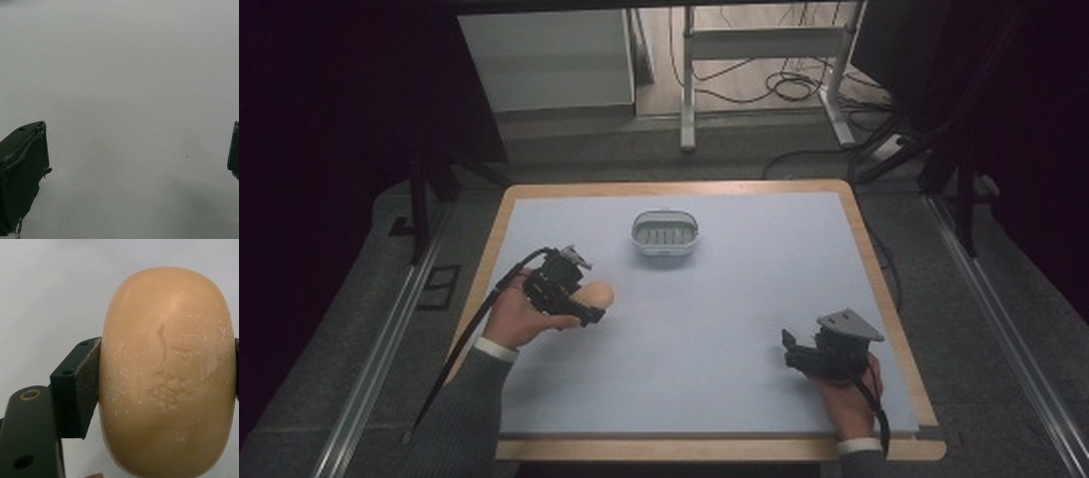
Looking at this photo, is the oval tan soap bar near x=167, y=374 farther from the camera than the surface at x=4, y=321?
Answer:
No.
Looking at this photo, is the surface at x=23, y=249 farther from the camera than the surface at x=203, y=305?
Answer:
Yes.
Looking at this photo, is the surface at x=101, y=319 farther from the camera than the surface at x=112, y=439?
Answer:
Yes.
depth of the surface at x=74, y=404
In centimeters, please. No need to be exact. Tell me briefly.
Answer:
8 centimeters from the camera.
Give me the depth of the surface at x=208, y=399. In centimeters, please. No need to be exact. Tell me briefly.
Answer:
About 8 centimeters from the camera.
From the oval tan soap bar near x=167, y=374, how far is the surface at x=101, y=319? In centimeters, please. No need to be exact. Tell me briefly.
Answer:
Somewhere around 12 centimeters.
